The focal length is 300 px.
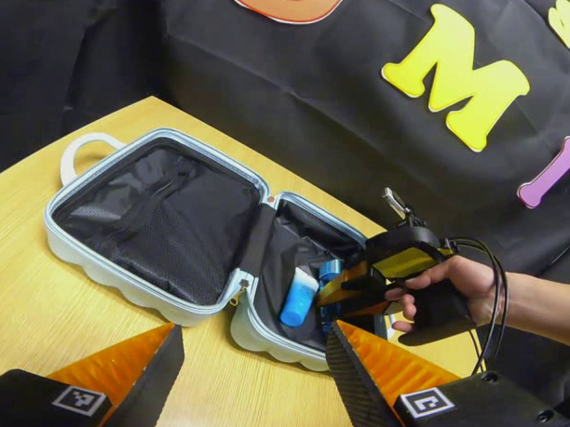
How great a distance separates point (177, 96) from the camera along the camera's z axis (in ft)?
2.142

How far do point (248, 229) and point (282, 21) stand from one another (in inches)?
20.44

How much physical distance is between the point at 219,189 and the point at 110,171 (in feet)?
0.575

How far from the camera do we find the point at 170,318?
0.292 meters

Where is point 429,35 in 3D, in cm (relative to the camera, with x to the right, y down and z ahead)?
(34.5, -45.7, 51.0)

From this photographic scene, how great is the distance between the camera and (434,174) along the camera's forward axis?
724 millimetres

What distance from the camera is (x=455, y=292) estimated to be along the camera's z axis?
27.3 cm

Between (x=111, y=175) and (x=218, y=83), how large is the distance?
0.418 m

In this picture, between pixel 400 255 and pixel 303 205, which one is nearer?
pixel 400 255

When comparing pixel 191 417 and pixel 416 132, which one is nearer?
pixel 191 417

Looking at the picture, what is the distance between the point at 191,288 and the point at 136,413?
0.736ft

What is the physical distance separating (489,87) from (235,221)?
0.711m

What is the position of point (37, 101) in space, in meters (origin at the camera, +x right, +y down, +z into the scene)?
(-0.625, -0.327, 0.514)

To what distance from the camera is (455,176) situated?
716 millimetres

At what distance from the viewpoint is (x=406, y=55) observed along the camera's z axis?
550mm

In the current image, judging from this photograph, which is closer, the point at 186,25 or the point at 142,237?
the point at 142,237

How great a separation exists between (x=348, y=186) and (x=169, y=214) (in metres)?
0.533

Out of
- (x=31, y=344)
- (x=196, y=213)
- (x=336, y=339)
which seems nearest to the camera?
(x=336, y=339)

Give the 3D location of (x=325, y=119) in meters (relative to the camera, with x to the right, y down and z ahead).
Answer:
(0.099, -0.251, 0.669)

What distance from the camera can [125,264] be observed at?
26.8 cm

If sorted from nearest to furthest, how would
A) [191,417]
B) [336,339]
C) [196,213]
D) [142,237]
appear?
[336,339] → [191,417] → [142,237] → [196,213]

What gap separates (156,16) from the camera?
20.06 inches

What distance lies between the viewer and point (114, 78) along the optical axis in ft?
2.002
